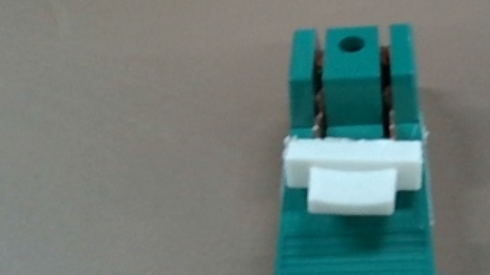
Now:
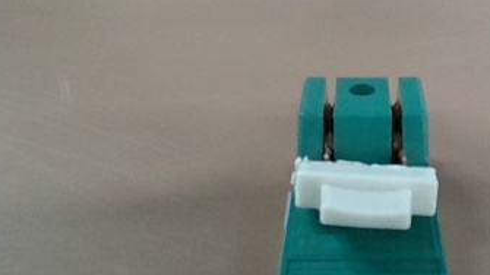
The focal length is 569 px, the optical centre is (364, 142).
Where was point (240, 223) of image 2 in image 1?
[244, 170]
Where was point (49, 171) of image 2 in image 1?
[58, 120]
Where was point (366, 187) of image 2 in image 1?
[353, 167]
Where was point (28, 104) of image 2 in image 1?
[28, 41]
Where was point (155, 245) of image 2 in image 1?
[166, 197]
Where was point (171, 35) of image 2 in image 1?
out of view
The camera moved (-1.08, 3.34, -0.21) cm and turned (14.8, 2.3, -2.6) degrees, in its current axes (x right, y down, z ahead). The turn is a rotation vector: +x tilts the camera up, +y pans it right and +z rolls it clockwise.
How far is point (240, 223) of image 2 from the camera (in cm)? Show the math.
In image 1: (244, 170)
Lens distortion: small
Corrected for the turn = (244, 170) rotated by (-14.8, -2.3, 2.6) degrees = (209, 317)
Shift in y = 317 - 223 = 94 px
Pixels from centre = 317 - 142 = 175 px
Depth = (focal length * move down - pixels from centre * move ahead) / shift = (569 * 3.34 - 175 * (-0.21)) / 94 = (1900.46 - (-36.75)) / 94 = 1937.21 / 94 = 20.6 cm
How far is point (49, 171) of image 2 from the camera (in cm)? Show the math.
In image 1: (58, 120)
Lens distortion: small
Corrected for the turn = (58, 120) rotated by (-14.8, -2.3, 2.6) degrees = (19, 255)
Shift in y = 255 - 171 = 84 px
Pixels from centre = 255 - 142 = 113 px
Depth = (focal length * move down - pixels from centre * move ahead) / shift = (569 * 3.34 - 113 * (-0.21)) / 84 = (1900.46 - (-23.73)) / 84 = 1924.19 / 84 = 22.9 cm
